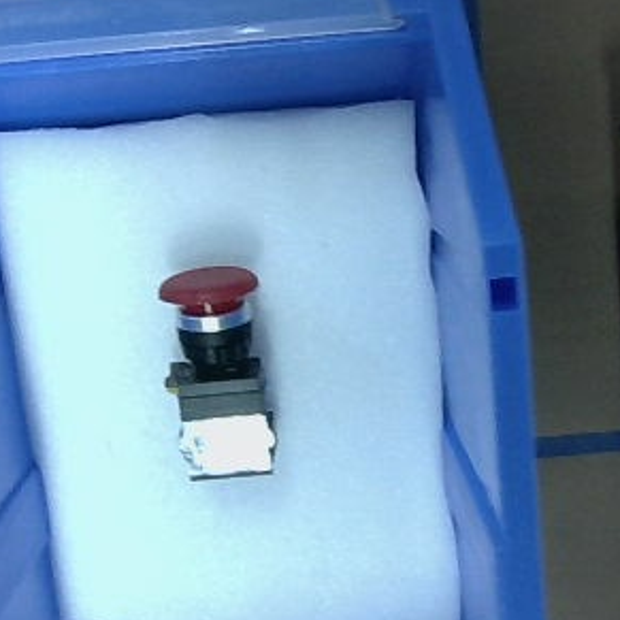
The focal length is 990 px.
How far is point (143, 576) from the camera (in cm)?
42.2
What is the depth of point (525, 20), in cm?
41.2
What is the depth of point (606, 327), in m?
0.438
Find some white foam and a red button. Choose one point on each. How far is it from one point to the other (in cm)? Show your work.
White foam: pixel (301, 584), depth ≈ 42.5 cm
Red button: pixel (211, 288), depth ≈ 36.4 cm
Offset across the image ≈ 13.1 cm
Depth offset = 42.5 - 36.4 = 6.1 cm
Straight-line distance = sqrt(offset across the image^2 + depth offset^2) = sqrt(13.1^2 + 6.1^2) = 14.5 cm
